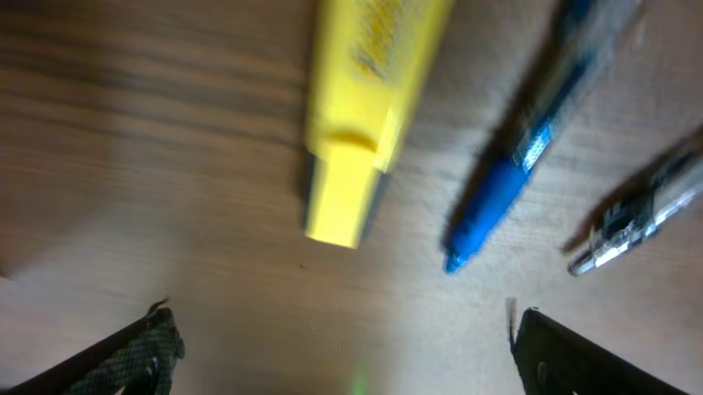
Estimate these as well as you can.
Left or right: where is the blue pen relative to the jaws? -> Right
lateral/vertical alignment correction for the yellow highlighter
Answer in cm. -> Right 0.7 cm, then up 7.1 cm
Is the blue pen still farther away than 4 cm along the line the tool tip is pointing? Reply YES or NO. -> NO
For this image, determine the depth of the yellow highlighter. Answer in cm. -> 7.8 cm
